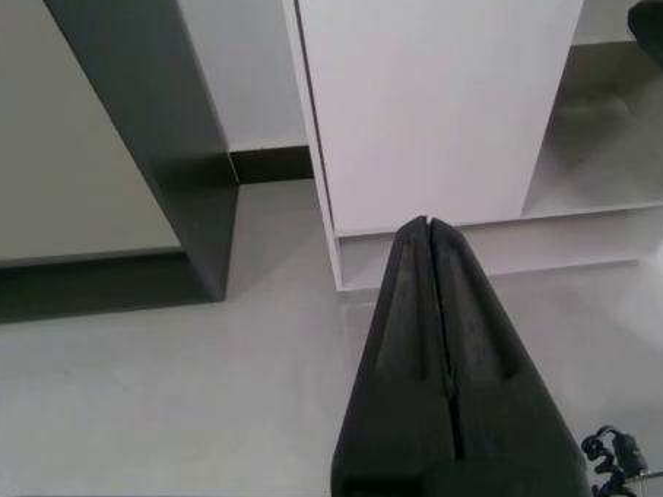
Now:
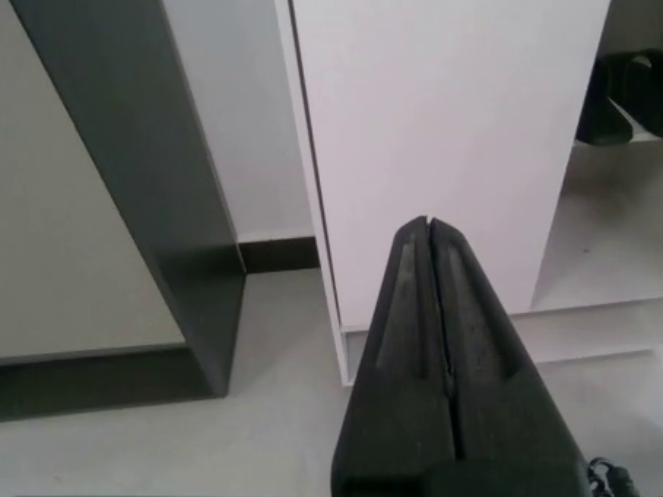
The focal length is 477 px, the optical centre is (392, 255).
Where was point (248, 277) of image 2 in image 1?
[242, 187]
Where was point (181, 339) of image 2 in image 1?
[177, 244]
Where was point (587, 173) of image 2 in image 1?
[585, 80]
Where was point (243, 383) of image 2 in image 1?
[240, 288]
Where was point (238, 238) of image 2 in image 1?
[230, 147]
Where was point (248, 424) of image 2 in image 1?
[247, 327]
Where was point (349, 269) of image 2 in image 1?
[342, 172]
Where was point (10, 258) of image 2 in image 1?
out of view
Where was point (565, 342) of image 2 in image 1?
[554, 252]
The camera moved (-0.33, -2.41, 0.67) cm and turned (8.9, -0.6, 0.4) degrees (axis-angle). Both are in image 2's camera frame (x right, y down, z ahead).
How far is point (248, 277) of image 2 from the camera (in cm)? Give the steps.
Match in image 1: (242, 187)
Lens distortion: small
Corrected for the turn = (242, 187) rotated by (-8.9, 0.6, -0.4) degrees = (249, 263)
Disparity in y = 263 - 277 = -14 px
Pixels from centre = 263 - 255 = 8 px
Depth = (focal length * move down - pixels from centre * move ahead) / disparity = (477 * (-2.41) - 8 * 0.67) / (-14) = (-1149.57 - 5.36) / (-14) = -1154.93 / (-14) = 82.5 cm
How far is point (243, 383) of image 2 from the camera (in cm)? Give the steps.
Match in image 1: (240, 288)
Lens distortion: small
Corrected for the turn = (240, 288) rotated by (-8.9, 0.6, -0.4) degrees = (243, 365)
Disparity in y = 365 - 383 = -18 px
Pixels from centre = 365 - 255 = 110 px
Depth = (focal length * move down - pixels from centre * move ahead) / disparity = (477 * (-2.41) - 110 * 0.67) / (-18) = (-1149.57 - 73.7) / (-18) = -1223.27 / (-18) = 68.0 cm
